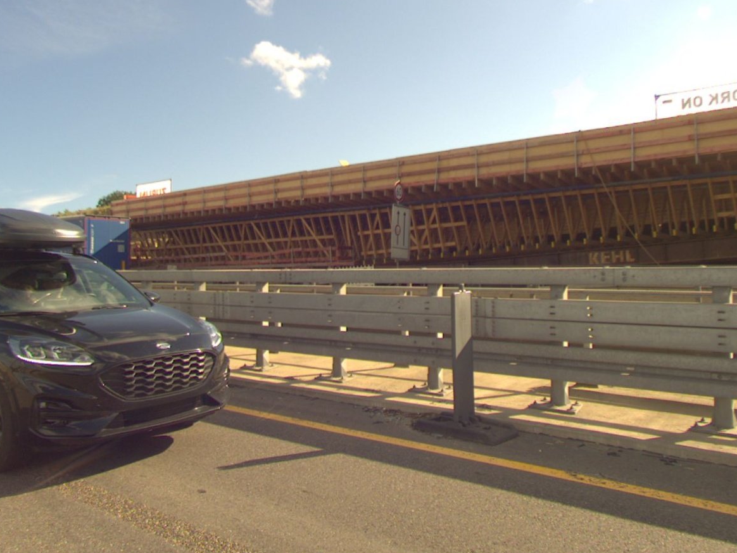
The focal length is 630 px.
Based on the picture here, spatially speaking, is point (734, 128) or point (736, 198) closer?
point (734, 128)

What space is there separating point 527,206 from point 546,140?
5517mm

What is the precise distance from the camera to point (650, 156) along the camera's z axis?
20510 millimetres

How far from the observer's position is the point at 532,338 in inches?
237

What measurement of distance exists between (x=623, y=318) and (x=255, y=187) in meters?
27.1

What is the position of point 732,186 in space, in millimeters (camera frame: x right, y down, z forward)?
(11675, -2841, 21065)

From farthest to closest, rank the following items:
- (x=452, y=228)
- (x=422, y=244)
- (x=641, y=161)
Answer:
(x=452, y=228) → (x=422, y=244) → (x=641, y=161)

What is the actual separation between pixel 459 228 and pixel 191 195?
14721mm

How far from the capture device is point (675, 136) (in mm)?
20156

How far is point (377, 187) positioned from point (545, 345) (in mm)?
21086

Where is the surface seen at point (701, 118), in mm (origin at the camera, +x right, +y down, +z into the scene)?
(10037, -4685, 19702)

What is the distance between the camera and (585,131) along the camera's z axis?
2172 centimetres

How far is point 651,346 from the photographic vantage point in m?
5.43

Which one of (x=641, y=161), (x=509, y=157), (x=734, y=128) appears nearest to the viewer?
(x=734, y=128)

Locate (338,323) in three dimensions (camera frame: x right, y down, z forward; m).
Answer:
(-0.36, 0.53, 7.39)

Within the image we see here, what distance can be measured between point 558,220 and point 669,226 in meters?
4.24

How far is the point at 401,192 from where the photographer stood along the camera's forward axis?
24.1 metres

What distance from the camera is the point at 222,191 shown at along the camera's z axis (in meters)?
32.4

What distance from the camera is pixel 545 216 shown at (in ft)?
90.4

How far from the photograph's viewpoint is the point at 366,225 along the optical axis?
106ft

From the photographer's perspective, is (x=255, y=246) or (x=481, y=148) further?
(x=255, y=246)

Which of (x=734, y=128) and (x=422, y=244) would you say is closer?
(x=734, y=128)

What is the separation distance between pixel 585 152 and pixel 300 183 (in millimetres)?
12965
